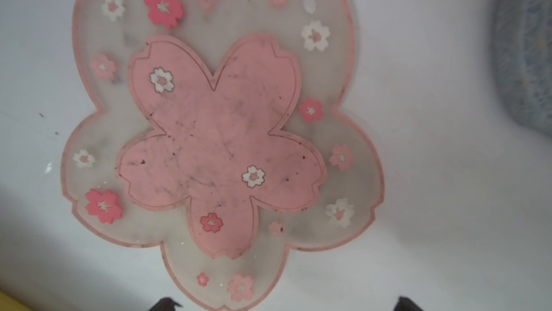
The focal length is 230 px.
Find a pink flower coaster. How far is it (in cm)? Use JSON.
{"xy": [233, 172], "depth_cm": 11.2}
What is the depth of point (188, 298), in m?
0.132
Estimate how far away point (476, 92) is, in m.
0.098
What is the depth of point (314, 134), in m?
0.105
